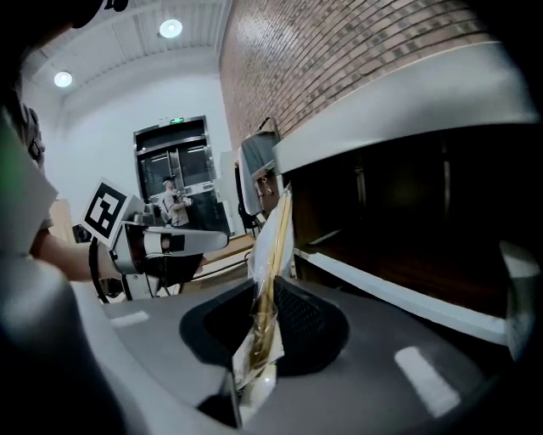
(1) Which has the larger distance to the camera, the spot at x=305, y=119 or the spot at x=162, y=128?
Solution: The spot at x=162, y=128
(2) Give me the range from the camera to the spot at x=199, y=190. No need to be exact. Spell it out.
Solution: Ten feet
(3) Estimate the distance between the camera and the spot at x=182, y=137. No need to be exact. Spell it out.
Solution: Nine feet
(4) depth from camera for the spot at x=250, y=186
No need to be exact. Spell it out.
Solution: Three feet
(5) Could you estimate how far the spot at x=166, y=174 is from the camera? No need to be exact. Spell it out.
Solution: Nine feet
